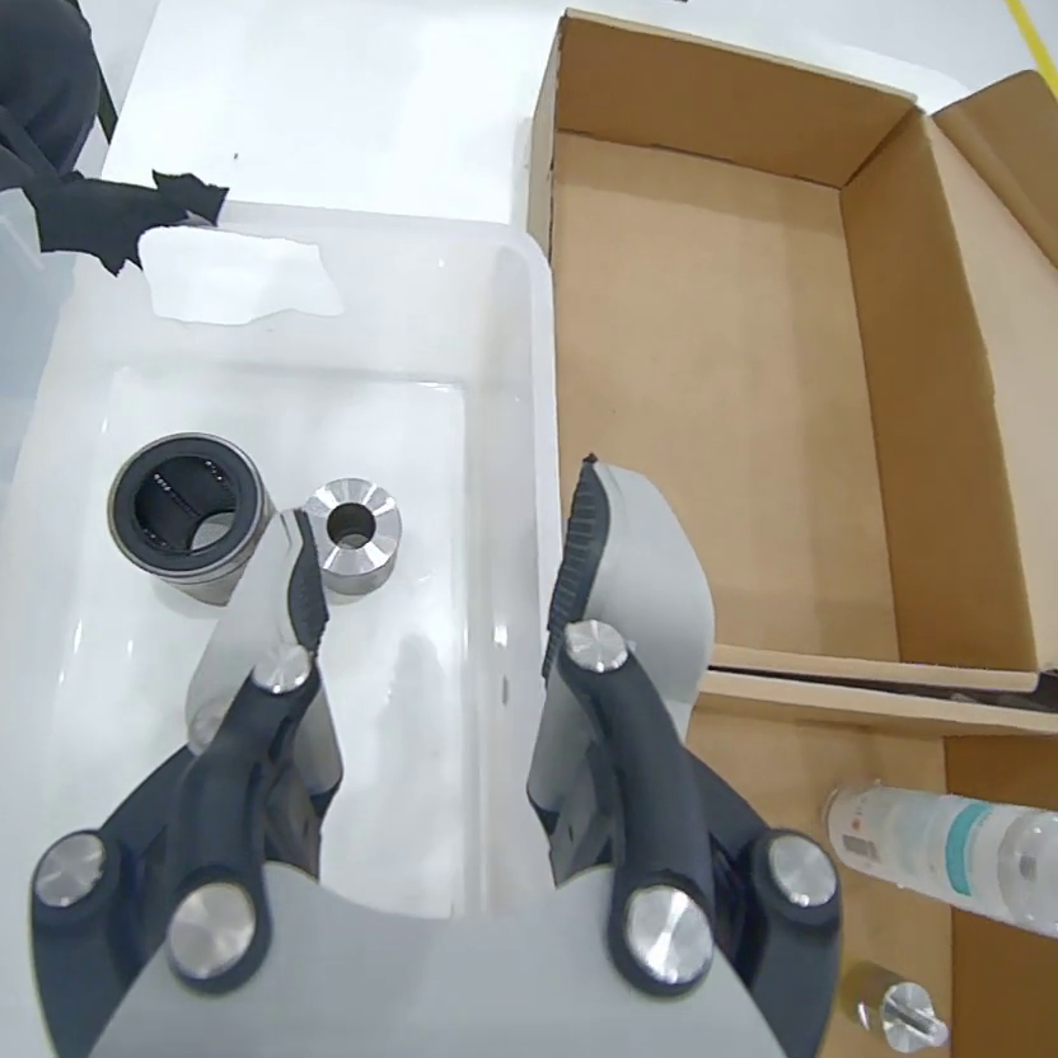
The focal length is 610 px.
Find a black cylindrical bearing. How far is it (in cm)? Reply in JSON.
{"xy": [191, 508], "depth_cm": 24.8}
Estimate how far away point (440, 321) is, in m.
0.265
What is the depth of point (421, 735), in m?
0.263
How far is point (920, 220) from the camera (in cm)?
31.6
